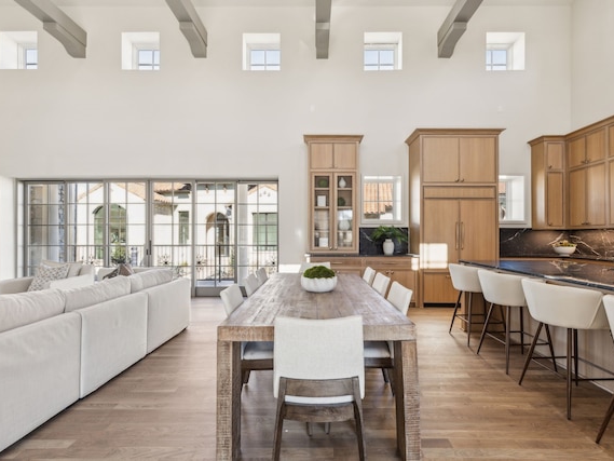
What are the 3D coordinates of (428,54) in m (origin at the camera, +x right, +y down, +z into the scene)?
(2.11, -3.04, 5.69)

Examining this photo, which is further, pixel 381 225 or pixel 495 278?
pixel 381 225

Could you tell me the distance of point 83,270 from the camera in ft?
14.4

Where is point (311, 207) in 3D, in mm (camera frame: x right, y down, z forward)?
(76, -368, 5395)

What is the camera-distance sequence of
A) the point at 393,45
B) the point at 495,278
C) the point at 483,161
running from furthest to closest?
the point at 393,45 > the point at 483,161 > the point at 495,278

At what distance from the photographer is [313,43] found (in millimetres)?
5756

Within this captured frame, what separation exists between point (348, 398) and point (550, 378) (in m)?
2.15

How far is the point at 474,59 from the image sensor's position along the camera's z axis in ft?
18.6

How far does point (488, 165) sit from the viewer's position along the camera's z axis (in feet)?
16.3

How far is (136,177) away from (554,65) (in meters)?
7.52

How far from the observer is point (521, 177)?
18.4 feet

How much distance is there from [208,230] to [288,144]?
6.85 feet

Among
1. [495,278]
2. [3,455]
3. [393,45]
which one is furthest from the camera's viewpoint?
[393,45]

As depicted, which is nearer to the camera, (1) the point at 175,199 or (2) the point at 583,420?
(2) the point at 583,420

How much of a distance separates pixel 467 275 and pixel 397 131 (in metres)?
3.18

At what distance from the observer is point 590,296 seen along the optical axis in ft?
6.53

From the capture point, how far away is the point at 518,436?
189cm

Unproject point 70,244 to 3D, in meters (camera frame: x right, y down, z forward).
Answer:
(-4.18, 0.25, 6.01)

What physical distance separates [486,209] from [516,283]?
263 cm

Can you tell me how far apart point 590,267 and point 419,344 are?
1765 millimetres

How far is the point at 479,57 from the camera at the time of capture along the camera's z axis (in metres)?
5.67

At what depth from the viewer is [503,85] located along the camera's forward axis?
222 inches
